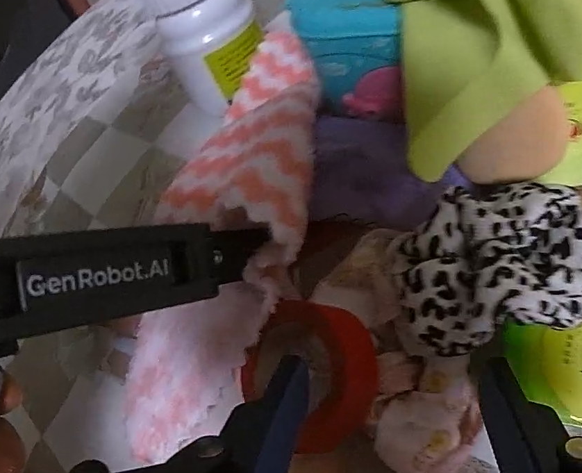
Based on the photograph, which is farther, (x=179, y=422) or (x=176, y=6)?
(x=176, y=6)

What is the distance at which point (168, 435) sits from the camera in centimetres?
15.7

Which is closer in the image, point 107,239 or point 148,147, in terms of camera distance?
point 107,239

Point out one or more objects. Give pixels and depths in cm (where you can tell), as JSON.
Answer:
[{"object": "leopard scrunchie", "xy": [492, 264], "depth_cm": 10.8}, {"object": "red tape roll", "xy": [339, 360], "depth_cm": 12.6}, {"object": "small pink floral cloth", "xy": [422, 430], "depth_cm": 12.4}, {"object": "towel", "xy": [257, 139]}]

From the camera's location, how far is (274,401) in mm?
94

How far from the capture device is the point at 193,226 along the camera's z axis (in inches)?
4.01

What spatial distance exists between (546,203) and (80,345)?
0.773 ft

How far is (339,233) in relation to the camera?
7.38 inches

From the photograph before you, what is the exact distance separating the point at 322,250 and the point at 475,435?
10.0cm

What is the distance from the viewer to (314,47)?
15.6 centimetres

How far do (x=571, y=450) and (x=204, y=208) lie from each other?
5.52 inches

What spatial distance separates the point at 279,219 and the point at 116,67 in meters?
0.33

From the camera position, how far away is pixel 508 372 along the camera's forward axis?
0.09 metres

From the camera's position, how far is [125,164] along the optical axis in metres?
0.28

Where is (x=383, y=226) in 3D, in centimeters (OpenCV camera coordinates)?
(3.7, -0.4, 17.0)

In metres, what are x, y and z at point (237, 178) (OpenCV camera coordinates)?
(-0.020, -0.020, 0.151)

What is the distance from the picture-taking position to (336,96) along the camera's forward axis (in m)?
0.18

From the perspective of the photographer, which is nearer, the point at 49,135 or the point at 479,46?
the point at 479,46
